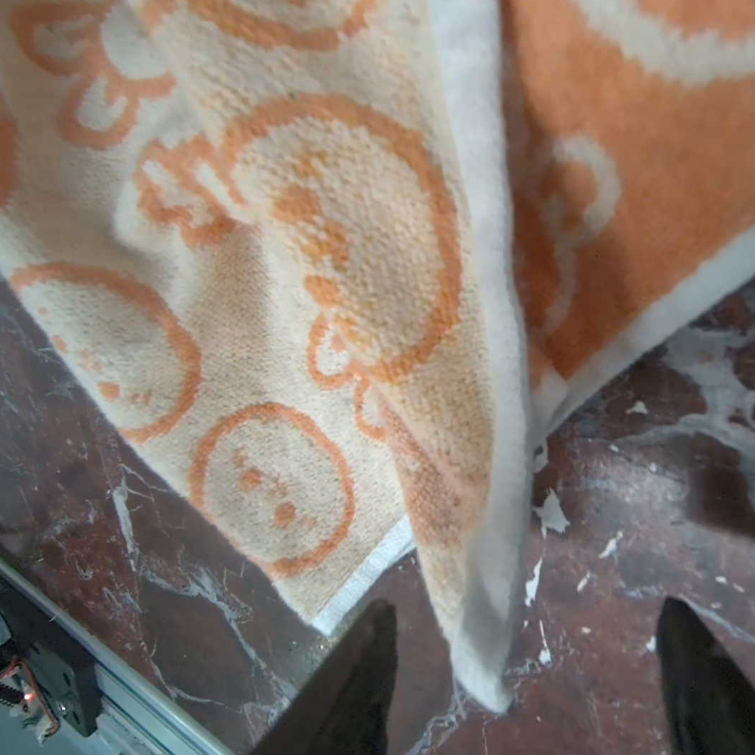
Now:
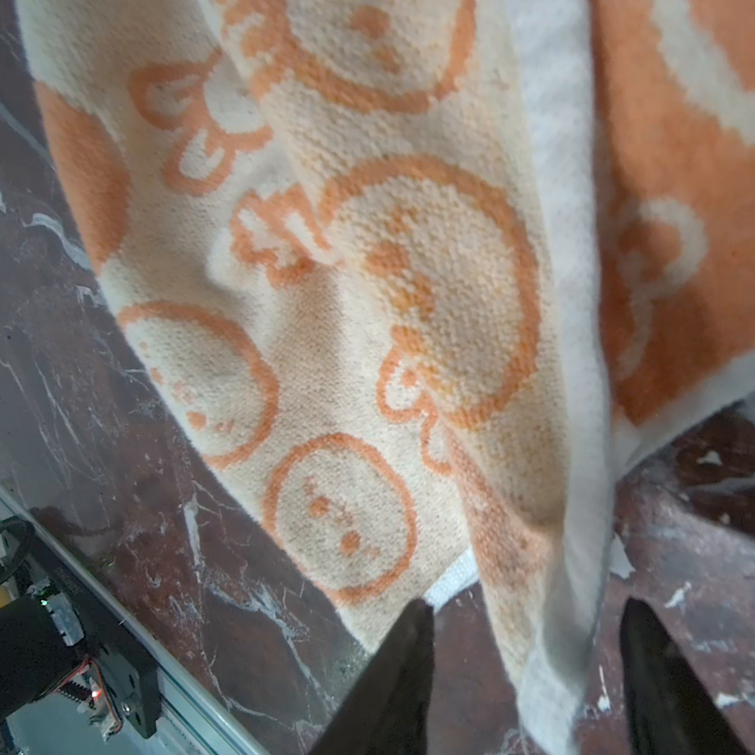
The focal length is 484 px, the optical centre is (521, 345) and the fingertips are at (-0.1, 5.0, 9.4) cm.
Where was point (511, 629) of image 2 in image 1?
[444, 585]
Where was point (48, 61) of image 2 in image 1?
out of view
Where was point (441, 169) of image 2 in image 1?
[351, 109]
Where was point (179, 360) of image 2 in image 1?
[85, 326]
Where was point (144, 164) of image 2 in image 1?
[35, 112]
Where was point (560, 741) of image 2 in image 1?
[489, 687]
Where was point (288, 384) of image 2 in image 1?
[210, 351]
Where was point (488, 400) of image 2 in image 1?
[410, 352]
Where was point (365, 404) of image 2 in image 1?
[295, 371]
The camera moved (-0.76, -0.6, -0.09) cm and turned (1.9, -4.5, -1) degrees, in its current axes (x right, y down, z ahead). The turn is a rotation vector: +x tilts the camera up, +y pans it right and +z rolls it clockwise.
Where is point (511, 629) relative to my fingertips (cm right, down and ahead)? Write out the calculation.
Match in image 1: (444, 585)
Lens distortion: small
Corrected for the turn = (444, 585) rotated by (-1.9, 4.5, 1) degrees = (477, 602)
Shift in x = 477 − 511 = -34 px
Pixels from centre = 477 − 521 = -44 px
Depth = (focal length × move right − pixels from centre × move ahead) ÷ shift = (484 × (-0.76) − (-44) × (-0.09)) ÷ (-34) = (-367.84 − 3.96) ÷ (-34) = -371.8 ÷ (-34) = 10.9 cm
Right of the camera ≈ -0.2 cm
Down from the camera ≈ 6.0 cm
From the fingertips = (right, down, depth) − fingertips = (-0.2, 6.0, 10.9) − (-0.1, 5.0, 9.4) = (-0.1, 1.0, 1.5) cm
Between the fingers? maybe
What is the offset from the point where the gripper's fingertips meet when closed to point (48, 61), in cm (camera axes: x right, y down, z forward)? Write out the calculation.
Match in image 1: out of view, so can't triangulate
Estimated depth ≈ 12.0 cm
Right of the camera ≈ -11.8 cm
Down from the camera ≈ -6.6 cm
From the fingertips = (right, down, depth) − fingertips = (-11.8, -6.6, 12.0) − (-0.1, 5.0, 9.4) = (-11.7, -11.6, 2.6) cm
Between the fingers? no
